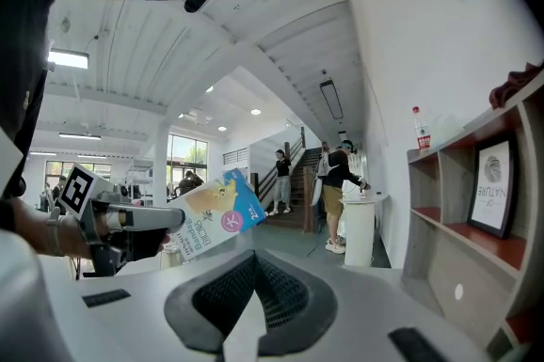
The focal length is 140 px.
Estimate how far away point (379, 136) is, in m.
1.468
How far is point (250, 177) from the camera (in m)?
3.749
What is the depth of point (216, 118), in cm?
490.9
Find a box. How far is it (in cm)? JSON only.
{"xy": [218, 217], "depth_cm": 19.6}
